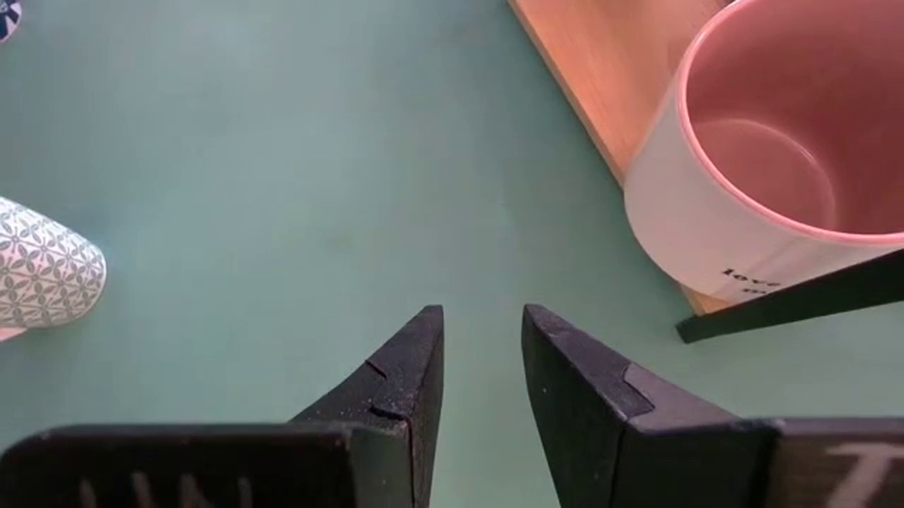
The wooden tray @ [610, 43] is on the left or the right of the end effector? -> right
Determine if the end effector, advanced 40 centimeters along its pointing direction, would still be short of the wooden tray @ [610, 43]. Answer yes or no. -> no
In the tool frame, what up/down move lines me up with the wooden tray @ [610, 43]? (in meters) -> up 0.077
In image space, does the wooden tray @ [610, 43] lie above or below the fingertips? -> above
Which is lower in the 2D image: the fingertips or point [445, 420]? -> point [445, 420]
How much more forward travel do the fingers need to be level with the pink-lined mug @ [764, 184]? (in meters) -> 0.117
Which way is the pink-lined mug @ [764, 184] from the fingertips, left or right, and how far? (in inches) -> right 5.4
